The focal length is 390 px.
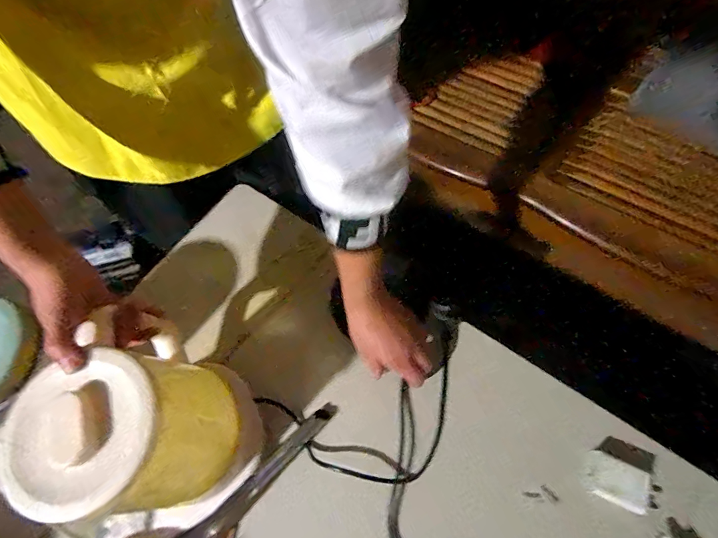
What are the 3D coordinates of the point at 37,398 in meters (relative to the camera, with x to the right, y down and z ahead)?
(-0.272, 0.110, 0.339)

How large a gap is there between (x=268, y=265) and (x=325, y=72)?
1.414 ft

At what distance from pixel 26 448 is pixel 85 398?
0.055m

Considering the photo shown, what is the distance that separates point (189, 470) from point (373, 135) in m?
0.391

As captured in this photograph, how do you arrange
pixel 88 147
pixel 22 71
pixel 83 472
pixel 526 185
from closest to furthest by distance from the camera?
pixel 83 472 → pixel 22 71 → pixel 88 147 → pixel 526 185

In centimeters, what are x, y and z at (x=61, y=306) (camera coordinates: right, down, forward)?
(-27.5, 3.5, 36.8)

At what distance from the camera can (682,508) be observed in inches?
17.53

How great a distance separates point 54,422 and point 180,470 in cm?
13.8

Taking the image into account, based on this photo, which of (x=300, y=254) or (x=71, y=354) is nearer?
(x=71, y=354)

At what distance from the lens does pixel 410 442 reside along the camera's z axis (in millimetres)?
511

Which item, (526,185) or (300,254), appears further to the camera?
(526,185)

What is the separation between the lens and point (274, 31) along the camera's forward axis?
24.0 centimetres

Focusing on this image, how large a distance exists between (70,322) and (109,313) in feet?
0.137

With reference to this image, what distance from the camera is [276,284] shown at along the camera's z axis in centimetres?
64.4

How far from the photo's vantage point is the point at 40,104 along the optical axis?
0.469m

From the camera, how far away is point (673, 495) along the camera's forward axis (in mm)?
454

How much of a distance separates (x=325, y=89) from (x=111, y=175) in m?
0.447

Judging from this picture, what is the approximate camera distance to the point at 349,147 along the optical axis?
1.011ft

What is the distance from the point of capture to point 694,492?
0.442 m

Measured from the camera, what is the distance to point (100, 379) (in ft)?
1.135

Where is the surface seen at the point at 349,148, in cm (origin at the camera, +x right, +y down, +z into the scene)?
(-0.7, -9.5, 30.8)

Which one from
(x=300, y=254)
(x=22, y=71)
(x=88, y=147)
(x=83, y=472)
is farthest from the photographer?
(x=300, y=254)
